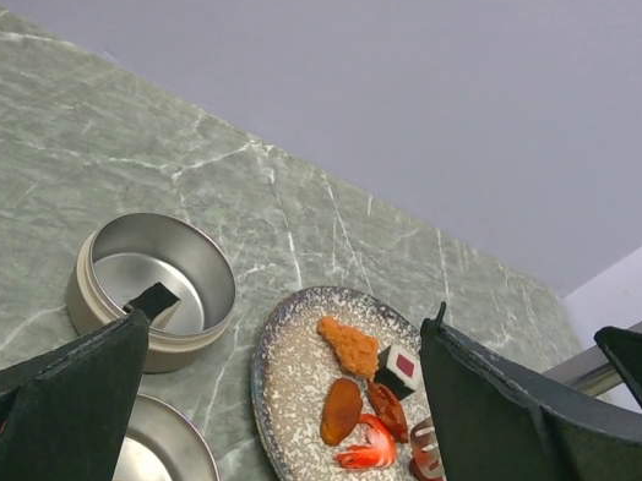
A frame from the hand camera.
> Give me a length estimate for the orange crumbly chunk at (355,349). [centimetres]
About 6.0 cm
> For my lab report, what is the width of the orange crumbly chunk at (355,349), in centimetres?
About 3.4 cm
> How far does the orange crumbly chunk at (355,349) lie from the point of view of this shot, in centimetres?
About 44.1 cm
